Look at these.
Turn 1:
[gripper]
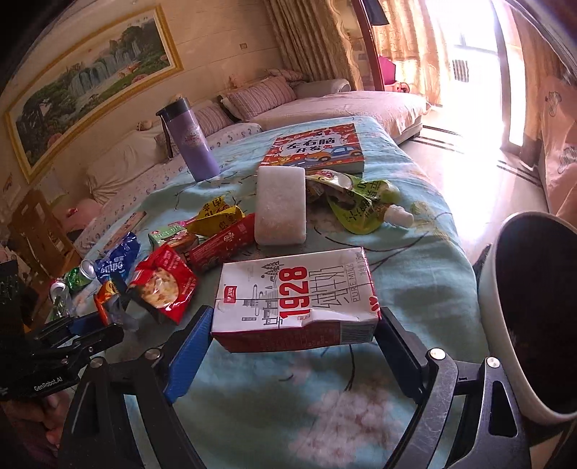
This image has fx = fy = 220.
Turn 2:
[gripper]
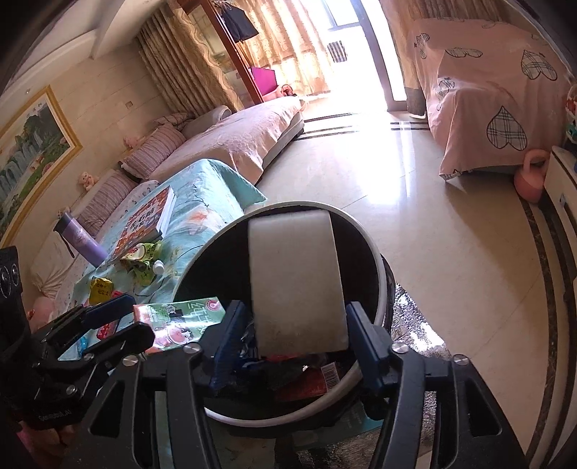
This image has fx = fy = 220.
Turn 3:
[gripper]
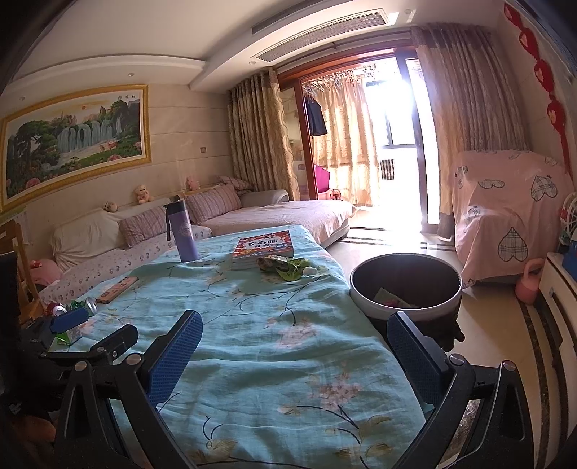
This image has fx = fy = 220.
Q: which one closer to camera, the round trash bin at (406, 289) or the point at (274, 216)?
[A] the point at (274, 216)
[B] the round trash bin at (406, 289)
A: [B] the round trash bin at (406, 289)
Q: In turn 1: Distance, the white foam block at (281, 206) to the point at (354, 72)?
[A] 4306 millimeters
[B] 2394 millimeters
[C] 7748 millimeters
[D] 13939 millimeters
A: [B] 2394 millimeters
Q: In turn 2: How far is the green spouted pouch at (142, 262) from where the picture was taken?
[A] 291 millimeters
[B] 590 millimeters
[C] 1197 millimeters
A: [A] 291 millimeters
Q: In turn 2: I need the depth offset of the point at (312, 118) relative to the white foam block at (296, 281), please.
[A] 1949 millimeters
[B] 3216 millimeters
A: [A] 1949 millimeters
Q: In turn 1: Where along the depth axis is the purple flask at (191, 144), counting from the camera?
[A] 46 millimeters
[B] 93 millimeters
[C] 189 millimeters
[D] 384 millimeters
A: [D] 384 millimeters
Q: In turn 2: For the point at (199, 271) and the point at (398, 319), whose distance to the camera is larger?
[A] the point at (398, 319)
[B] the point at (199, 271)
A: [A] the point at (398, 319)
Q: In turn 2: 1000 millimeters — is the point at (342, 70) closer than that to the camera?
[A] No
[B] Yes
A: [A] No
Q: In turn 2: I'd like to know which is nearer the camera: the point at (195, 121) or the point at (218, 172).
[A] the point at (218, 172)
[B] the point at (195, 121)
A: [A] the point at (218, 172)
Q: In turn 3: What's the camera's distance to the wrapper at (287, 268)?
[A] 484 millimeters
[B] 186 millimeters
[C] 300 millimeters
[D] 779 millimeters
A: [A] 484 millimeters
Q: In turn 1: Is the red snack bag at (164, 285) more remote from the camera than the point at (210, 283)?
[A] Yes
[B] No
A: [B] No
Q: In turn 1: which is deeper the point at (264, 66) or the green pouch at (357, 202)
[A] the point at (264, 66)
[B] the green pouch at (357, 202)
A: [A] the point at (264, 66)
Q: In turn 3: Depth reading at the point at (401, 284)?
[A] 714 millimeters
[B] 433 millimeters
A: [B] 433 millimeters
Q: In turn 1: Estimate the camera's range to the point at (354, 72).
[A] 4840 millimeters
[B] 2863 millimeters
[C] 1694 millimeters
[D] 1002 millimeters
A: [C] 1694 millimeters
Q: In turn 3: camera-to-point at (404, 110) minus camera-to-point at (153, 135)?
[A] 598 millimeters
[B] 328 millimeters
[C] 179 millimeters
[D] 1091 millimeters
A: [A] 598 millimeters
